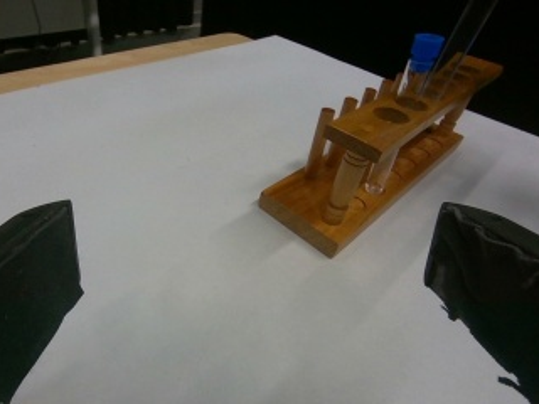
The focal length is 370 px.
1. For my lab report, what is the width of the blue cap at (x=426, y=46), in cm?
Around 1.6 centimetres, I'd say.
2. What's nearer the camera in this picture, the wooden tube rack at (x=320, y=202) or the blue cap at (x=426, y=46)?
It's the blue cap.
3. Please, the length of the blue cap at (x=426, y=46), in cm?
My estimate is 2.2 centimetres.
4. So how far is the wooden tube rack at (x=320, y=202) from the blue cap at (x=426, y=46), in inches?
Just about 4.6 inches.
